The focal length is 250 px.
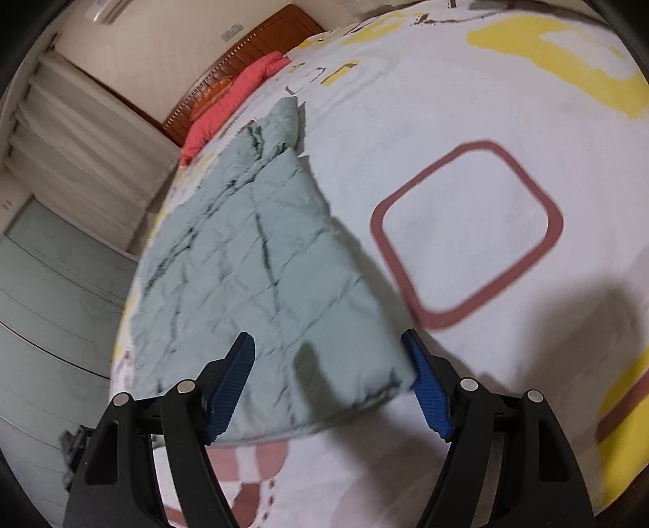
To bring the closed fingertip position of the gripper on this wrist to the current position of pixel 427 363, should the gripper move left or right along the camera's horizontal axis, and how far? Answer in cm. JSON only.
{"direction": "right", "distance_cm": 3.6}

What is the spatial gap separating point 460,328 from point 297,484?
11.8 cm

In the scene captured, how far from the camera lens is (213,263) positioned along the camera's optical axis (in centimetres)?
24.6

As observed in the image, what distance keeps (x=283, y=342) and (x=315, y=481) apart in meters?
0.083

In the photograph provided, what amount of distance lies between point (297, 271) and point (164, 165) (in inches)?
84.43

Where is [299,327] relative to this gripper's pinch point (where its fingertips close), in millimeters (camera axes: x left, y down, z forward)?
(17, -5, 10)

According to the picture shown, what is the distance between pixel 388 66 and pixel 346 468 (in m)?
0.426

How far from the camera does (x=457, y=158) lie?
5.50 inches

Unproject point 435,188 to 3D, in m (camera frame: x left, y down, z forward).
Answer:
(-0.068, -0.053, 0.142)

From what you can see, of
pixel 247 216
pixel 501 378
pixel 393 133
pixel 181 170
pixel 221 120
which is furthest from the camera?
pixel 181 170

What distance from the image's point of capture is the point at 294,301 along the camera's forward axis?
151 millimetres

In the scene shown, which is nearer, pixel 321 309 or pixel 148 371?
pixel 321 309

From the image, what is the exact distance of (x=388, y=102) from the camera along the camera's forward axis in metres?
0.213

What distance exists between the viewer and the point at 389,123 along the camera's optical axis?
197mm

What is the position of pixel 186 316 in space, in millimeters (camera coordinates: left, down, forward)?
(152, 47, 235)

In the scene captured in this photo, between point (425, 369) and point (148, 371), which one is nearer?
point (425, 369)

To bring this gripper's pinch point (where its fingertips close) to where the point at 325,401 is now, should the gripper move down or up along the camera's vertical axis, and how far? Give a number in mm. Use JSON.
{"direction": "down", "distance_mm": 25}

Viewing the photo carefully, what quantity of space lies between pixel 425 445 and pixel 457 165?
16.1cm

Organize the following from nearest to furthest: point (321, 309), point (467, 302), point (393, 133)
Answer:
point (467, 302) < point (321, 309) < point (393, 133)

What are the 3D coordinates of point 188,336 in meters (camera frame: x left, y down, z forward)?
(0.139, 0.063, 0.213)

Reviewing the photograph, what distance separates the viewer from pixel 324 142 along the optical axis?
0.251 metres

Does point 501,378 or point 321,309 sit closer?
point 501,378

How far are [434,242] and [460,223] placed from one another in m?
0.019

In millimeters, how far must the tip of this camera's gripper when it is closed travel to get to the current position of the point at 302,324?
20

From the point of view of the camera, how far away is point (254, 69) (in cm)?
99.0

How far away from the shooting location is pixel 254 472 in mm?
114

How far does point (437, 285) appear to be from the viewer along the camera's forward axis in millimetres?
118
